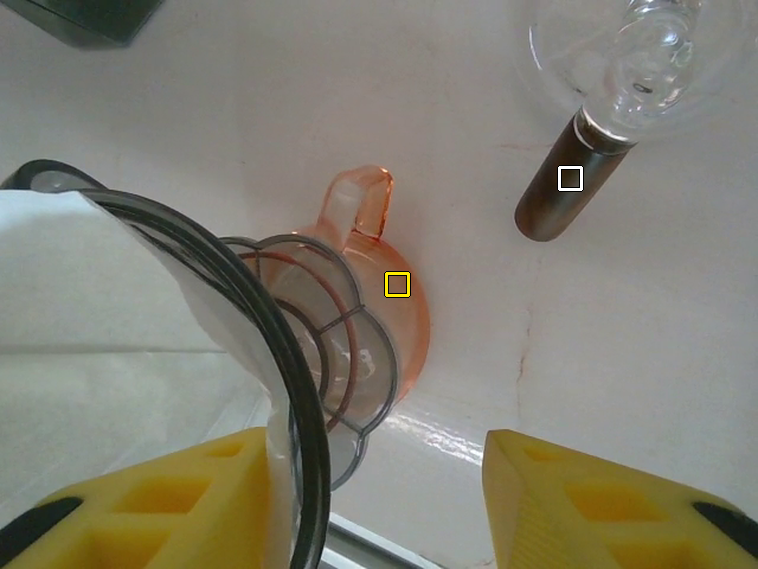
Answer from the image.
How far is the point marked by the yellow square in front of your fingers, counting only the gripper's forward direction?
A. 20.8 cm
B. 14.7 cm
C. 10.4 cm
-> B
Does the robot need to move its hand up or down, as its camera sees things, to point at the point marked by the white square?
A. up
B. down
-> A
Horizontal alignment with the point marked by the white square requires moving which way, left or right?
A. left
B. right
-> B
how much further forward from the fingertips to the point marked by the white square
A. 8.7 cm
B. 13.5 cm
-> A
